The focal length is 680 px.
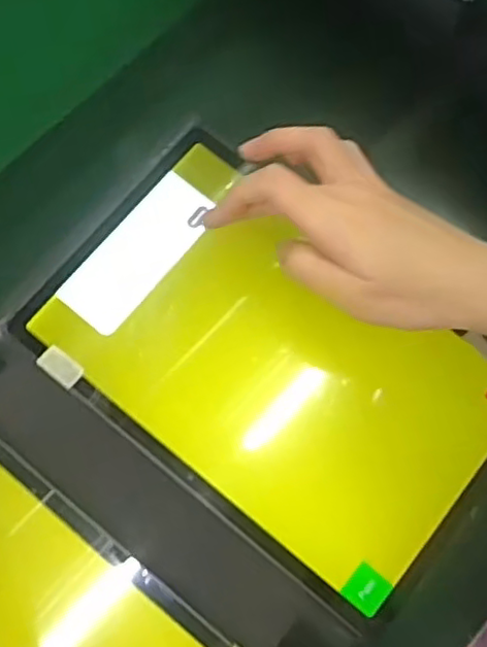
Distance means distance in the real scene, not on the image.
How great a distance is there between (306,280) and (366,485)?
0.116 metres

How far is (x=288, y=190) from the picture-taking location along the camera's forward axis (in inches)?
12.28

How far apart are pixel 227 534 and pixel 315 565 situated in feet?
0.154

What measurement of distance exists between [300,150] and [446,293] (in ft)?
0.320

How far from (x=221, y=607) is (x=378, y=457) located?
0.364 feet

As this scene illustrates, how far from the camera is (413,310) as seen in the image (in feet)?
1.004

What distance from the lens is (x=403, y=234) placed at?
1.009 ft

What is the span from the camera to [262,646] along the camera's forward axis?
0.338 metres

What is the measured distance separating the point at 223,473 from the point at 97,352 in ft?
0.310

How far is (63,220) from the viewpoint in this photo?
44.0cm

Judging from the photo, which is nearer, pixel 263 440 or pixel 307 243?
pixel 307 243

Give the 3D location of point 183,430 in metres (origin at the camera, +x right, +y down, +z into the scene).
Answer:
(-0.032, 0.057, 0.362)

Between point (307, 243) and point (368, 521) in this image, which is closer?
point (307, 243)

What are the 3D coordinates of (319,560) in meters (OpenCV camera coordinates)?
(0.038, 0.121, 0.344)

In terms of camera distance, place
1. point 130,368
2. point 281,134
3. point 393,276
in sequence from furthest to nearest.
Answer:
point 130,368
point 281,134
point 393,276

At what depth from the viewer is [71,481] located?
35.1 cm

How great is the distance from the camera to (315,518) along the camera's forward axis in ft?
1.150

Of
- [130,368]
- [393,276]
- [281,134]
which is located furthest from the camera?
[130,368]

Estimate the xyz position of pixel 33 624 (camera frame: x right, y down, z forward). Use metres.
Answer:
(-0.117, 0.169, 0.374)

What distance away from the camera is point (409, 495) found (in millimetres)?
354

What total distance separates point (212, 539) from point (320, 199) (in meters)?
0.179

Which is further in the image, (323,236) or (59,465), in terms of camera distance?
(59,465)

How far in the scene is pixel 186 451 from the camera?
35.9cm
